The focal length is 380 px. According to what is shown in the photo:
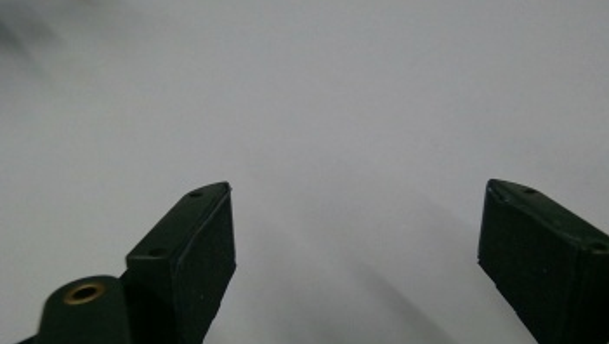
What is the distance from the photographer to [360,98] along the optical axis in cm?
19.6

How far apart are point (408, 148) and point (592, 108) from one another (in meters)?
0.10

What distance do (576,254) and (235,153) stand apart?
5.50 inches

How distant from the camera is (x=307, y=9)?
0.860 feet

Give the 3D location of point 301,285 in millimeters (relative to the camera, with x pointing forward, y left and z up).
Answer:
(131, 1, -40)

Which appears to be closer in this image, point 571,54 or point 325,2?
point 571,54

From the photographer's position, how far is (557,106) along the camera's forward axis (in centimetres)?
18.1

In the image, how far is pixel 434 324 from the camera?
0.388 feet

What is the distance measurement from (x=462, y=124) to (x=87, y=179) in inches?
6.84

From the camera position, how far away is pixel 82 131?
0.635 ft

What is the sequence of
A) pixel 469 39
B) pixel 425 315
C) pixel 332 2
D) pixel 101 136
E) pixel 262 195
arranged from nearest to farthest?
pixel 425 315 → pixel 262 195 → pixel 101 136 → pixel 469 39 → pixel 332 2

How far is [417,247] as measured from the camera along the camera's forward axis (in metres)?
0.14

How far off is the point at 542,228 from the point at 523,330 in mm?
62

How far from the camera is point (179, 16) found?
0.27 m

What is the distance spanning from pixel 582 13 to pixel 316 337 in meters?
0.27

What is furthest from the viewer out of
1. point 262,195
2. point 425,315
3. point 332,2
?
point 332,2

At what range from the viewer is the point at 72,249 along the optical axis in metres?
0.15

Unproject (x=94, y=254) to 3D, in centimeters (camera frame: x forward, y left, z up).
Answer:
(14.6, 7.9, -3.1)

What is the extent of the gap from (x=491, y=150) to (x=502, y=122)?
21mm

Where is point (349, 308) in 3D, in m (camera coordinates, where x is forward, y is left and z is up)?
(0.124, -0.015, -0.045)

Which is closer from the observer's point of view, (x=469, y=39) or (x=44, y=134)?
(x=44, y=134)

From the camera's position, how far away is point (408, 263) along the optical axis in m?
0.13

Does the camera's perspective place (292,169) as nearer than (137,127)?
Yes
